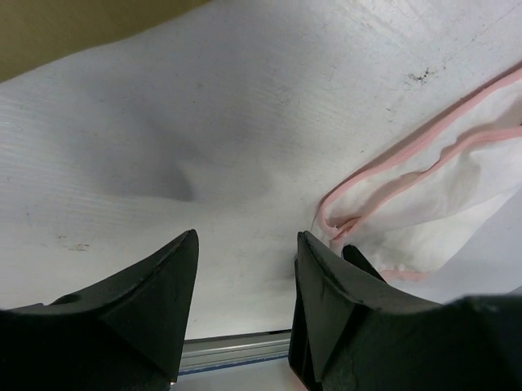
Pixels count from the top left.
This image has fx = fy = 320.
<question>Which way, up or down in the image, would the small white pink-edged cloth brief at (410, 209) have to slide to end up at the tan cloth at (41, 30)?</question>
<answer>up</answer>
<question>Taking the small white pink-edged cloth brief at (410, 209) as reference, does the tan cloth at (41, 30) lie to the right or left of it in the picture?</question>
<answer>left</answer>
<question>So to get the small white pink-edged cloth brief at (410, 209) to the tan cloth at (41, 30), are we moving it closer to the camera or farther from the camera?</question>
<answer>closer</answer>
